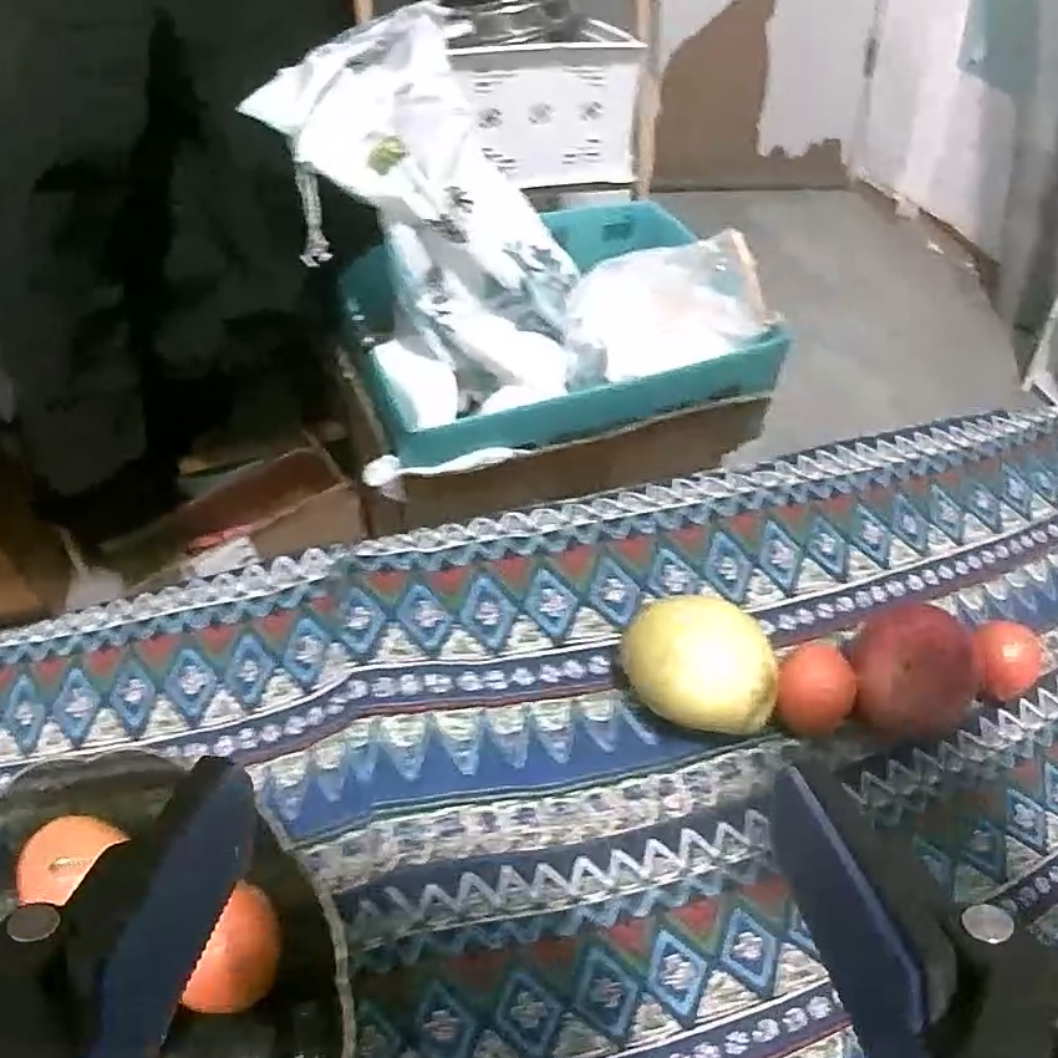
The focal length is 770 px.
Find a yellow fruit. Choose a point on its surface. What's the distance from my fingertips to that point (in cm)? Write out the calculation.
Where the fingertips would meet: pixel (506, 757), depth ~ 13.1 cm
Yellow fruit: pixel (696, 660), depth ~ 33.7 cm
Forward = object depth - fingertip depth = 33.7 - 13.1 = 20.6 cm
Right of the fingertips ~ 8.6 cm
Down from the fingertips ~ 1.1 cm
Total distance = sqrt(forward**2 + right**2 + down**2) = sqrt(20.6**2 + 8.6**2 + 1.1**2) = 22.4 cm
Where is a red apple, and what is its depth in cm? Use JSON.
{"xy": [917, 665], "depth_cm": 33.7}
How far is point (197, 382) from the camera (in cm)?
65.3
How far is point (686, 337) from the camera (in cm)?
62.2
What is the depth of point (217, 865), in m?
0.094
